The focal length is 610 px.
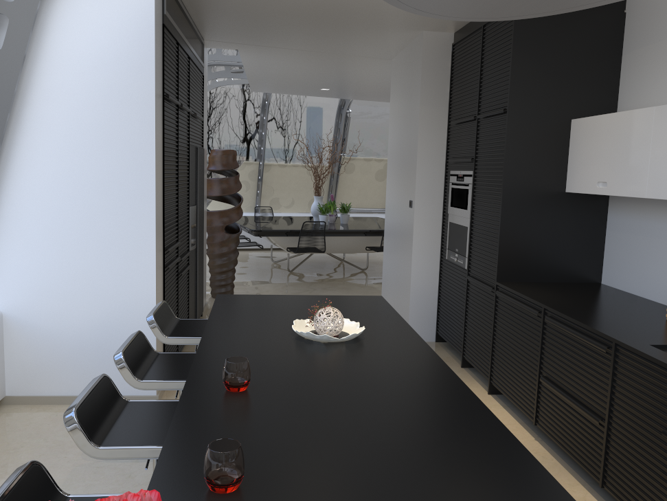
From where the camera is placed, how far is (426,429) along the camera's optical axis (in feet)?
5.96

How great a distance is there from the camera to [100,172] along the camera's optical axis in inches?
155

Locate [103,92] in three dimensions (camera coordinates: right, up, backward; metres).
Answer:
(-1.46, 1.00, -3.87)

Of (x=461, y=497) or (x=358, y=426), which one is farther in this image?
(x=358, y=426)

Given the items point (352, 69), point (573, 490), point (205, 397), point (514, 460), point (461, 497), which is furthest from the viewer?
point (352, 69)

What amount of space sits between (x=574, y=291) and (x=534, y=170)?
894 mm

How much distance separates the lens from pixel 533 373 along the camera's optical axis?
3819 mm

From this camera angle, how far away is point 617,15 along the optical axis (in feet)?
14.0

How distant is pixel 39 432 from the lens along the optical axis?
3.66m

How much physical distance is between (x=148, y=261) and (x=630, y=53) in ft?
11.8

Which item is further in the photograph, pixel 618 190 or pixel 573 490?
pixel 618 190

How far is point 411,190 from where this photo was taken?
585 centimetres

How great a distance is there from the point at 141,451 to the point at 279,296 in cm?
181

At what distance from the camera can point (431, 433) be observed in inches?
70.5

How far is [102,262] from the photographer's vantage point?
4.01 m

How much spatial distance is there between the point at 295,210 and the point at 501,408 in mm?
8896

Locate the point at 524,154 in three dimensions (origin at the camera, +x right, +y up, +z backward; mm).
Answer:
(1357, 683, -4318)

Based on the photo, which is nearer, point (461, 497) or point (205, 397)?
point (461, 497)

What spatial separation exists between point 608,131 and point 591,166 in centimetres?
28

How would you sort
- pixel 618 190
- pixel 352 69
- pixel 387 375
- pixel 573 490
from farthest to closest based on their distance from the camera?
pixel 352 69, pixel 618 190, pixel 573 490, pixel 387 375

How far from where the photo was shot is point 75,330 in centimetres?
405

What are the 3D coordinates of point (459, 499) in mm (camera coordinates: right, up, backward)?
(297, -585, -1430)

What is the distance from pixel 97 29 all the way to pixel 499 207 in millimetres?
2946
